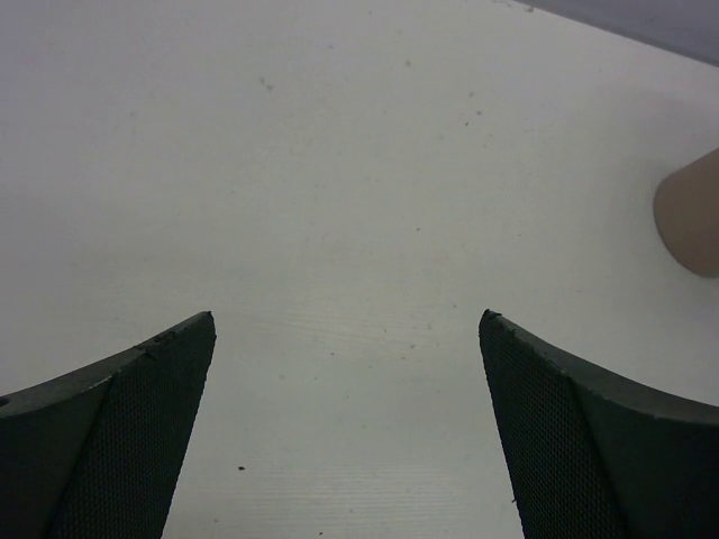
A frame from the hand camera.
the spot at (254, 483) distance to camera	379 millimetres
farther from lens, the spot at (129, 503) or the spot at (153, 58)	the spot at (153, 58)
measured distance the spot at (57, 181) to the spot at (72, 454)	408 millimetres
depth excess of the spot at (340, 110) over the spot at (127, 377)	401 millimetres
